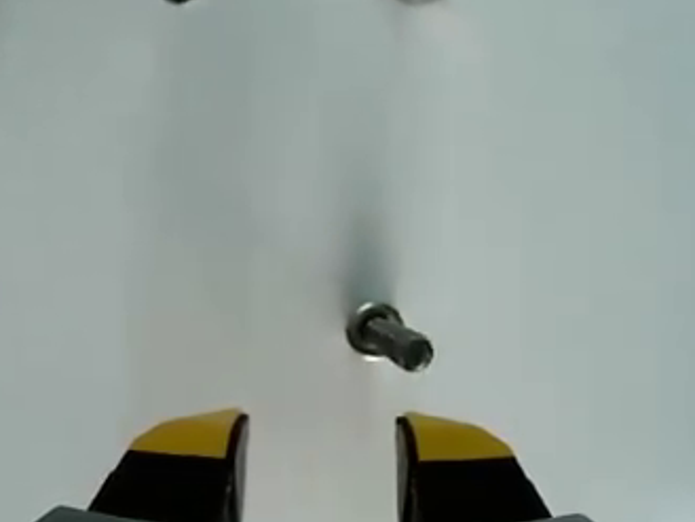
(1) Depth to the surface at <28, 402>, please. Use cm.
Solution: 14
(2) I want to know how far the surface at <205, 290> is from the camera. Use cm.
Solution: 16
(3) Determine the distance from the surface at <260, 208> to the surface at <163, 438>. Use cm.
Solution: 9
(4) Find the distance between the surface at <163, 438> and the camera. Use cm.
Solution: 9
